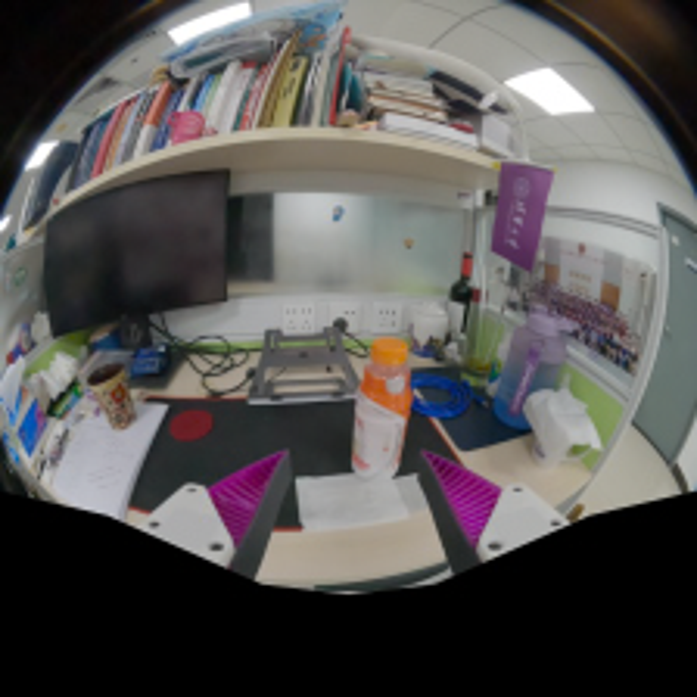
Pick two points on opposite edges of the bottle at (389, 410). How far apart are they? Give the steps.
Real size ~ 6.2 cm
Edges: (355, 404), (410, 415)
Size in the image = sqrt((410 - 355)**2 + (415 - 404)**2) = 56 px
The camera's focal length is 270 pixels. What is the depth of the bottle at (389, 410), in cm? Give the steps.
Depth = focal length * real size / size in the image = 270 * 6.2 / 56 = 29.9 cm
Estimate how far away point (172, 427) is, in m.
0.391
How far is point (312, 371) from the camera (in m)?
0.624
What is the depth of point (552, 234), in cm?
38.9
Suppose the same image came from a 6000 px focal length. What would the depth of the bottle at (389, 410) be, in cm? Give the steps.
Depth = focal length * real size / size in the image = 6000 * 6.2 / 56 = 664.3 cm
